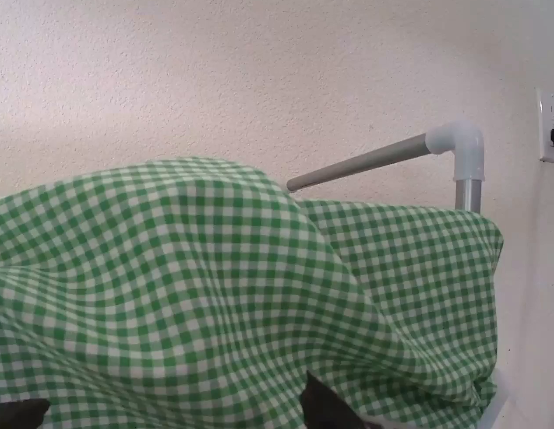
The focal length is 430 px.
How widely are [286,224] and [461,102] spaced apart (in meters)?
0.577

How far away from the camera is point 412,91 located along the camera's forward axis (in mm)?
616

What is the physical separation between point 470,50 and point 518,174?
190mm

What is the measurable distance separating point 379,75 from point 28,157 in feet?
1.474

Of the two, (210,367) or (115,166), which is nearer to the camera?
(210,367)

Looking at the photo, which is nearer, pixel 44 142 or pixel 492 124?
pixel 44 142

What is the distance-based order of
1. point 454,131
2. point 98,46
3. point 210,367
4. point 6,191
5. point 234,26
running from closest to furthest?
point 210,367 < point 454,131 < point 6,191 < point 98,46 < point 234,26

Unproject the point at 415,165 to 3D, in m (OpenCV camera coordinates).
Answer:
(0.182, -0.066, 0.606)

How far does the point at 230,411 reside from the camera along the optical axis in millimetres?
124

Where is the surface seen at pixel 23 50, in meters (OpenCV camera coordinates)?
(-0.279, -0.198, 0.452)

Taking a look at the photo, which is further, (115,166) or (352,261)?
(115,166)

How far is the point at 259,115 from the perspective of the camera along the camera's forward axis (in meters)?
0.538

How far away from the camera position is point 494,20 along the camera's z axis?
2.251ft

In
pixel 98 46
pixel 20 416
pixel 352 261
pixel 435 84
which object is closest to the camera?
pixel 20 416

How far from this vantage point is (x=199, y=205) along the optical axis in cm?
14.1

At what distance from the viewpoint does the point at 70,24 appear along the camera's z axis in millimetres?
473

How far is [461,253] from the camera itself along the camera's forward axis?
0.678ft

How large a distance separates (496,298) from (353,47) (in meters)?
0.396

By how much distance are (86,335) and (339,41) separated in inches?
21.80

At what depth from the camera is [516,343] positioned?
64.1cm

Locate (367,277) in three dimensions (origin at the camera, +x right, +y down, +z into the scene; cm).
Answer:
(3.8, 2.5, 18.5)

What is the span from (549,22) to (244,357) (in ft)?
2.782

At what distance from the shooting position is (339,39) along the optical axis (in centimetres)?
58.6
